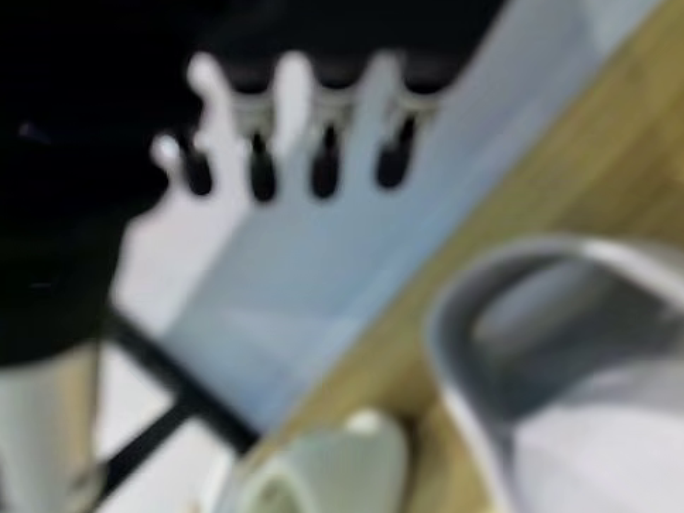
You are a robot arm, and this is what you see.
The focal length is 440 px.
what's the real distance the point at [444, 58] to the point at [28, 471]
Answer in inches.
4.9 inches
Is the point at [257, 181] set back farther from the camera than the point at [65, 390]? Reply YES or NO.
YES
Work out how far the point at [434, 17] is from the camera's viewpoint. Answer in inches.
3.1 inches
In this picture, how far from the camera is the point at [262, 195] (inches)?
6.5 inches
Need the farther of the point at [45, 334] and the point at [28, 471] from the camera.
The point at [28, 471]
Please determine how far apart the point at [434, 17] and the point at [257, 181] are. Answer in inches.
3.6 inches
